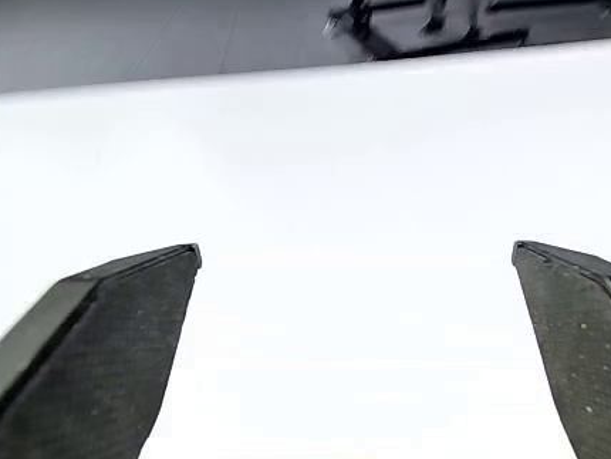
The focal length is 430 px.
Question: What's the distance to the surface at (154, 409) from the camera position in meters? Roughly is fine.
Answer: 0.08

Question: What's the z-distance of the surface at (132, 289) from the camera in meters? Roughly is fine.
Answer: 0.08

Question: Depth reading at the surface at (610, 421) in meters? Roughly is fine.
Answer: 0.06

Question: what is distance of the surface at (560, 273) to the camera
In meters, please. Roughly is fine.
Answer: 0.08

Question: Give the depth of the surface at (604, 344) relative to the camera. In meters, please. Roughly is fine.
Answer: 0.06

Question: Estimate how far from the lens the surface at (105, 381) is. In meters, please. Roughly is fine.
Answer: 0.07

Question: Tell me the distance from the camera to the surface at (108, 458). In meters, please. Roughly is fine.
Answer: 0.07

